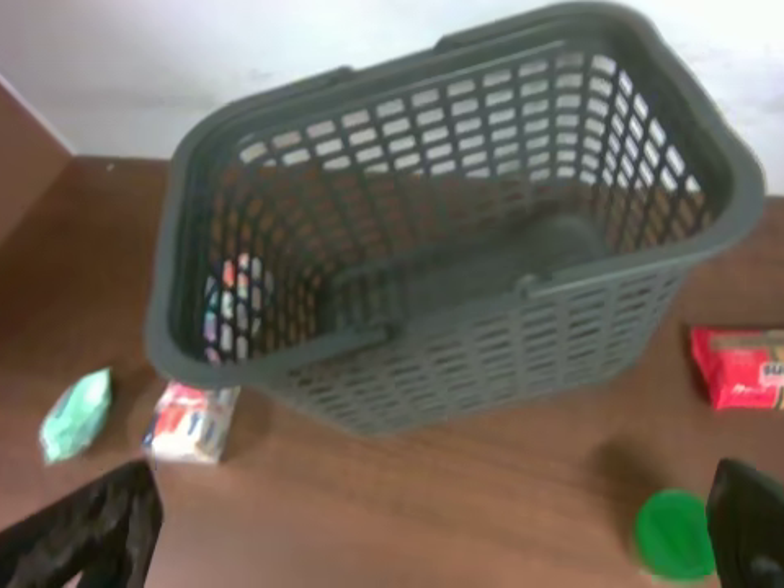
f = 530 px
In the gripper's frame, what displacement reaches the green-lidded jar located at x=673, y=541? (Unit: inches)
Move 7.2 in to the right, 10.8 in down and 8.7 in forward.
